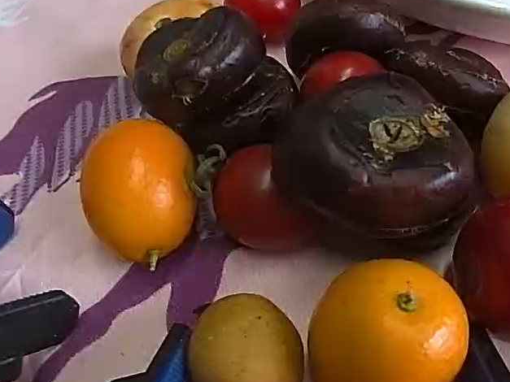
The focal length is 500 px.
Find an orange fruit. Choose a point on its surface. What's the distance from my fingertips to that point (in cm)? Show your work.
Where the fingertips would meet: at (333, 343), depth: about 12.9 cm
Orange fruit: at (390, 327), depth: about 9.4 cm
Ahead = object depth - fingertip depth = 9.4 - 12.9 = -3.5 cm
Right of the fingertips: about 1.1 cm
Down from the fingertips: about -1.3 cm
Total distance = sqrt(ahead^2 + right^2 + down^2) = sqrt((-3.5)^2 + 1.1^2 + (-1.3)^2) = 3.9 cm
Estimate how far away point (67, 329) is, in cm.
12.3
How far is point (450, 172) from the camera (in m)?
0.110
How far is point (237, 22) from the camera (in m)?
0.135
